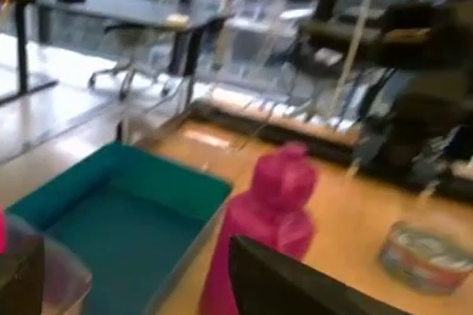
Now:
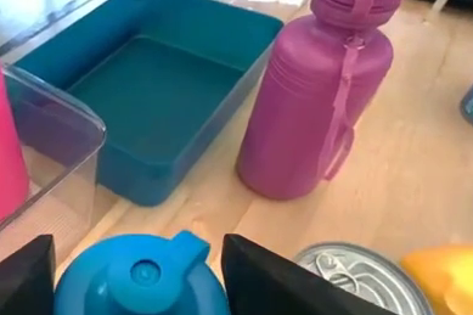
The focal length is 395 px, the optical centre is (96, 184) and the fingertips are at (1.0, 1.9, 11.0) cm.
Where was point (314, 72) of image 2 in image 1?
[257, 237]
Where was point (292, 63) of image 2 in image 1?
[240, 227]
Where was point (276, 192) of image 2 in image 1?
out of view
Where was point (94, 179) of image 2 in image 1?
out of view
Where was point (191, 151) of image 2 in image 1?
[160, 295]
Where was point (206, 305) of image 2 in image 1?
out of view
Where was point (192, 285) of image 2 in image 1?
out of view
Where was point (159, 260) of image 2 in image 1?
out of view
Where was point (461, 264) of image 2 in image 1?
out of view
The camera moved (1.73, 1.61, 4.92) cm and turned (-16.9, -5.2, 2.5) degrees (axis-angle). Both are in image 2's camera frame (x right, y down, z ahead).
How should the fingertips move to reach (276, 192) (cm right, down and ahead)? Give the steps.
In image 1: out of view, so can't triangulate
Estimated depth ≈ 31.9 cm
Right of the camera ≈ 14.7 cm
Down from the camera ≈ 0.7 cm
Offset = (right, down, depth) - fingertips = (14.7, 0.7, 31.9) - (1.0, 1.9, 11.0) = (13.7, -1.2, 20.9) cm
Would the fingertips close on that exact spot? no
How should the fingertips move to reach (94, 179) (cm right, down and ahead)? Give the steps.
In image 1: out of view, so can't triangulate
Estimated depth ≈ 26.8 cm
Right of the camera = (x - centre x) × depth / focal length = (94 - 96) × 26.8 / 395 = -0.1 cm
Down from the camera = (y - centre y) × depth / focal length = (179 - 184) × 26.8 / 395 = -0.3 cm
Offset = (right, down, depth) - fingertips = (-0.1, -0.3, 26.8) - (1.0, 1.9, 11.0) = (-1.1, -2.2, 15.8) cm
Would the fingertips close on that exact spot? no
